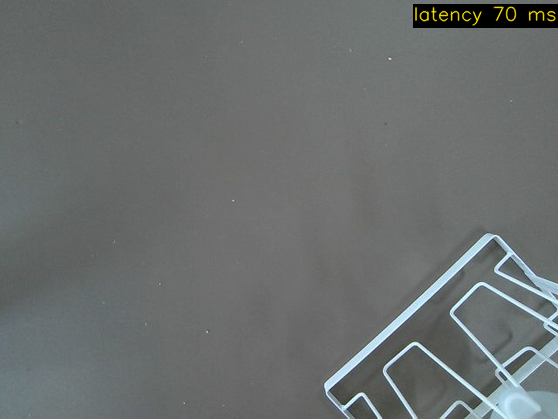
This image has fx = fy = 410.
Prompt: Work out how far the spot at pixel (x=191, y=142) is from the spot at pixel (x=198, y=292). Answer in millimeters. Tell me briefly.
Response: About 146 mm.

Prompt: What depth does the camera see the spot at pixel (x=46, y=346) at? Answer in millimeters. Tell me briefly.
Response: 399 mm or so.

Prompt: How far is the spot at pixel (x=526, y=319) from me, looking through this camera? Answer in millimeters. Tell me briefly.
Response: About 404 mm from the camera.

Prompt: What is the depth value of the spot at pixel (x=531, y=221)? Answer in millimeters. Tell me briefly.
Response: The spot at pixel (x=531, y=221) sits about 398 mm away.

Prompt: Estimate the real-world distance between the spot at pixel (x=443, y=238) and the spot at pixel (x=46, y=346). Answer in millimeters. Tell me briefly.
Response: 405 mm or so.

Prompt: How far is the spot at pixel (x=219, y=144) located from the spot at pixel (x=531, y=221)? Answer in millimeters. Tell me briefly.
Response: My estimate is 316 mm.

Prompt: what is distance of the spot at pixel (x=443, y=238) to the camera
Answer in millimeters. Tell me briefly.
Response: Depth: 398 mm.

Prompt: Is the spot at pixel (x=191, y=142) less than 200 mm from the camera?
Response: no

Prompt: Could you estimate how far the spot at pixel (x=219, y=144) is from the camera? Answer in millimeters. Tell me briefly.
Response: It's about 388 mm away.

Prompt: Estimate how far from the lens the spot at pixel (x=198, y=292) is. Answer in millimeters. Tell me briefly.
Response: 397 mm from the camera.

